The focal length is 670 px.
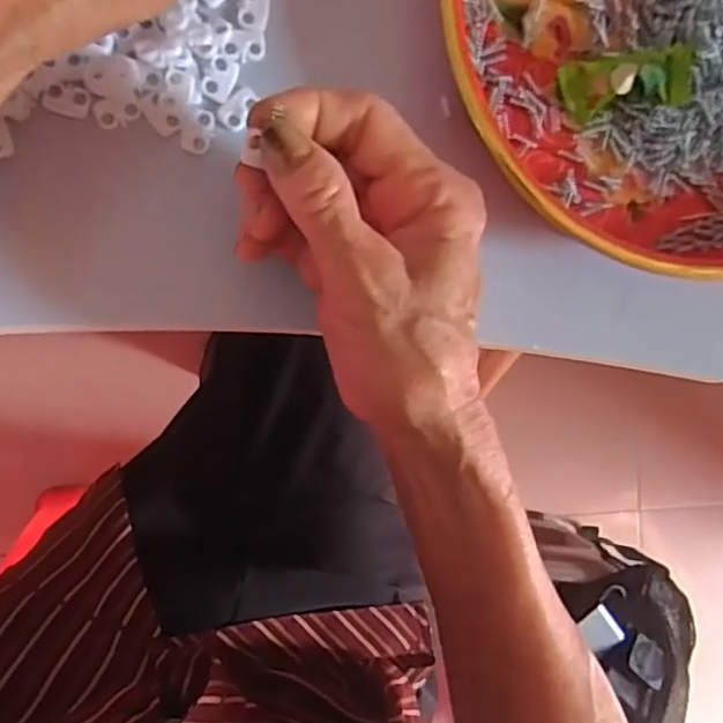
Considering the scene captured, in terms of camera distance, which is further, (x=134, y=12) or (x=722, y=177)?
(x=722, y=177)

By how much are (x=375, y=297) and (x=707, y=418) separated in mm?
1086

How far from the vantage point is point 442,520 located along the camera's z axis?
0.260 metres

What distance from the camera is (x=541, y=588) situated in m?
0.264

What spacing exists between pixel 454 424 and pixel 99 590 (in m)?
0.252

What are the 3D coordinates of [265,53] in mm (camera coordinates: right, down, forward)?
(-42, -126, 289)

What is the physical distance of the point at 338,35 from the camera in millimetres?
298

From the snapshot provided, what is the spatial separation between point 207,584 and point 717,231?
317mm

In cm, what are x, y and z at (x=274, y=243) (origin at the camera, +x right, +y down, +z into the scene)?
(-3.3, -4.2, 24.4)

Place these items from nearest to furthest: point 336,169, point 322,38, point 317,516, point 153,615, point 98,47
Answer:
point 336,169
point 98,47
point 322,38
point 153,615
point 317,516

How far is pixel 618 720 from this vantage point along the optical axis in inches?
10.89

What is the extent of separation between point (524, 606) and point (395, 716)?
5.30 inches

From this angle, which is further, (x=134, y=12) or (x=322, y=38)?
(x=322, y=38)

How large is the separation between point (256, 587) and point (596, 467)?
2.655 ft

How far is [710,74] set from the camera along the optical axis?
1.043 feet

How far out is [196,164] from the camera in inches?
10.89

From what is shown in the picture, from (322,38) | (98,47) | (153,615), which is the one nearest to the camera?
(98,47)

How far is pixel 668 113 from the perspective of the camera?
312 millimetres

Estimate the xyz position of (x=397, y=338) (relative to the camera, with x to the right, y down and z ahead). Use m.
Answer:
(0.011, -0.006, 0.221)

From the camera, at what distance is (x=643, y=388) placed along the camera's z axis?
3.465 ft

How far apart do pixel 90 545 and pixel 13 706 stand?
98 mm

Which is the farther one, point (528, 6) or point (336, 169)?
point (528, 6)

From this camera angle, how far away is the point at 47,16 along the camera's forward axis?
0.202 m
